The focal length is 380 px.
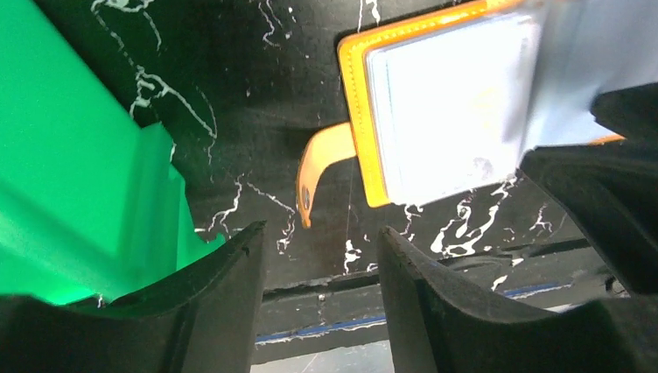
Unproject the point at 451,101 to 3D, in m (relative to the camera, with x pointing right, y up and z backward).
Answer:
(0.051, 0.036, -0.160)

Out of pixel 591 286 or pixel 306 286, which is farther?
pixel 591 286

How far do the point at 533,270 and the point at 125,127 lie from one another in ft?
1.144

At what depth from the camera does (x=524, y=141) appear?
0.618 feet

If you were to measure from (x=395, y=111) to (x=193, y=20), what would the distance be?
8.6 cm

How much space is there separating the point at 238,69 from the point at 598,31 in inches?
5.65

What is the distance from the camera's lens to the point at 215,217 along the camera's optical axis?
0.207m

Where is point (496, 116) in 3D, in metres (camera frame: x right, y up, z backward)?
(0.075, 0.032, -0.170)

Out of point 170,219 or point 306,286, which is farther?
point 306,286

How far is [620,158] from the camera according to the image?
0.124m

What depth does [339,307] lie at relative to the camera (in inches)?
12.85

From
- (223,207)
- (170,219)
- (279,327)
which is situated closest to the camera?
(170,219)

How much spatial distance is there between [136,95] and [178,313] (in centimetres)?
11.1

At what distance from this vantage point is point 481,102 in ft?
0.533

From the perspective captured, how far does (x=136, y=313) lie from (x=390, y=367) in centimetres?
48.2

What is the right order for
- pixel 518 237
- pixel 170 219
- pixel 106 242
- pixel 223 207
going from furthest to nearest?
1. pixel 518 237
2. pixel 223 207
3. pixel 170 219
4. pixel 106 242

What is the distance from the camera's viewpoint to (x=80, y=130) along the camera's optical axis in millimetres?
110

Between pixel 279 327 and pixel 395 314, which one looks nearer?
pixel 395 314

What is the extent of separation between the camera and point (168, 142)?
0.156 meters

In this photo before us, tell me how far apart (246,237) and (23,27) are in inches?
3.38

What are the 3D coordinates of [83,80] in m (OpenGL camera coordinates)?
(-0.082, 0.035, -0.124)

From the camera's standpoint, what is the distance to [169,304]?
0.072 m

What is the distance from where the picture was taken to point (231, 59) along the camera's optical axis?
0.142 metres
